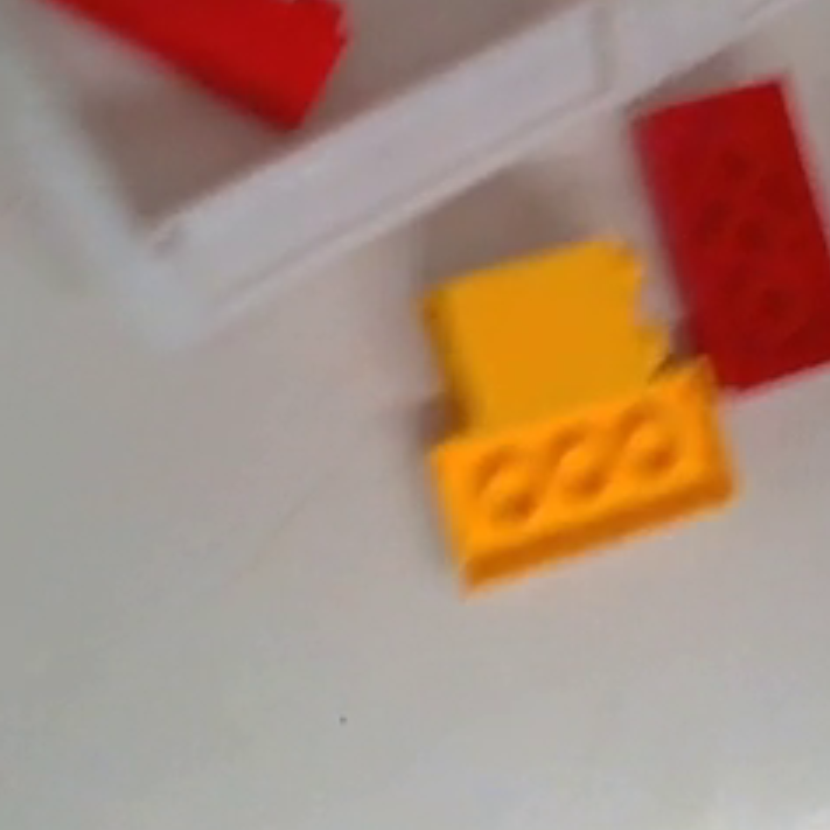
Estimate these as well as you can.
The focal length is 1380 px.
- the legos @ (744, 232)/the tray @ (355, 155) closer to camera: the tray
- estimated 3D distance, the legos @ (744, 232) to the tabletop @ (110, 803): 7 inches
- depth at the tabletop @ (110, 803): 11 inches
